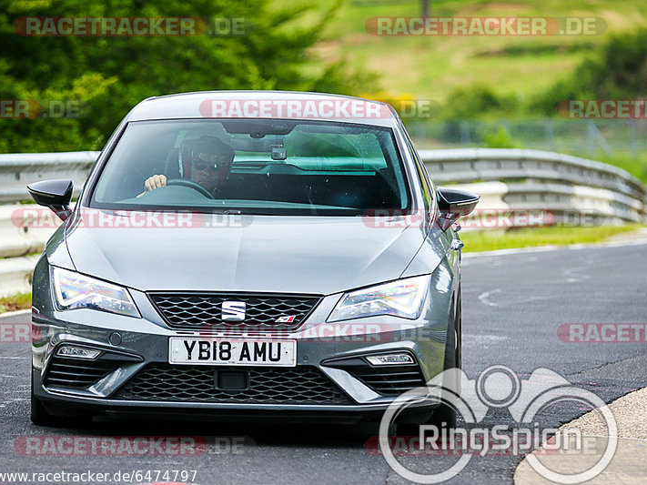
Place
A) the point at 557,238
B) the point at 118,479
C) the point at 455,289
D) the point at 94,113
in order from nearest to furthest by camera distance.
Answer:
1. the point at 118,479
2. the point at 455,289
3. the point at 557,238
4. the point at 94,113

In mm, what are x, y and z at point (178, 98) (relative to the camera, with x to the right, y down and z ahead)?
(-803, -798, 13990)

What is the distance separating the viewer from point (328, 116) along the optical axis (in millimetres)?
13344

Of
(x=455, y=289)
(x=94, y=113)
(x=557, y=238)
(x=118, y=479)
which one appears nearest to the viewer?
(x=118, y=479)

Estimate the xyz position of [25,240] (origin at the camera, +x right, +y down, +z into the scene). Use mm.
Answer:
(-2335, -14, 19728)

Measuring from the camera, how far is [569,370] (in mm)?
15082

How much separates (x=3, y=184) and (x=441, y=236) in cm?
856

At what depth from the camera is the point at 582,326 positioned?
19.1 m

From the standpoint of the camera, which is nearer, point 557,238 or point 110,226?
point 110,226

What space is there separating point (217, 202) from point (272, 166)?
766 mm

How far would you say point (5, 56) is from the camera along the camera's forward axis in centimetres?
5436

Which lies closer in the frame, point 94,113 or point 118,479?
point 118,479

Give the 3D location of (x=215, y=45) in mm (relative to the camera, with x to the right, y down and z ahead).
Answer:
(-2952, -5357, 68742)

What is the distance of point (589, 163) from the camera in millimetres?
44138

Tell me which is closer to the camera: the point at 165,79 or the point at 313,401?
the point at 313,401

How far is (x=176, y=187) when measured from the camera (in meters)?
12.5

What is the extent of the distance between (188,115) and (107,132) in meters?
47.7

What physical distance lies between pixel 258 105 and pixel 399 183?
125 centimetres

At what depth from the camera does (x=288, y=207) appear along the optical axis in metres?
12.0

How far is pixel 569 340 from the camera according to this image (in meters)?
17.7

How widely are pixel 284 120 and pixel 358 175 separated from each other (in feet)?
2.15

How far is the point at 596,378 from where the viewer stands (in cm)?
1462

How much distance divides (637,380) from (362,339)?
4484mm
